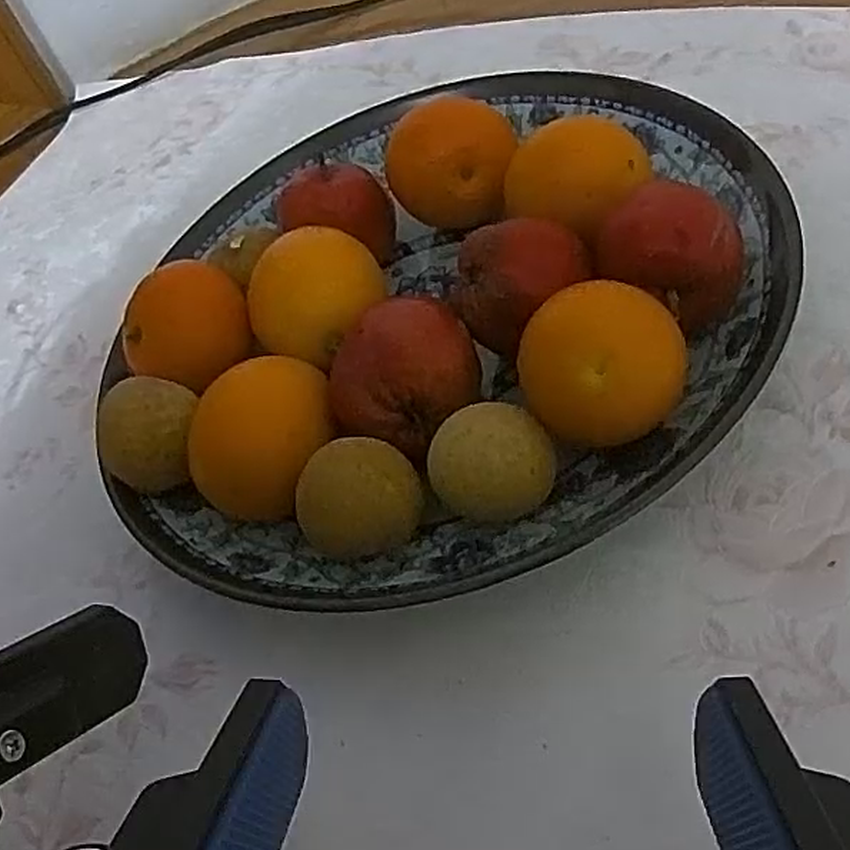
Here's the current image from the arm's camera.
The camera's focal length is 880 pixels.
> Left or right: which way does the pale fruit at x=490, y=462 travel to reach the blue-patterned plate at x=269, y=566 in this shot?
Left
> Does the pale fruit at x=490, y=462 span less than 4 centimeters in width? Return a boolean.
True
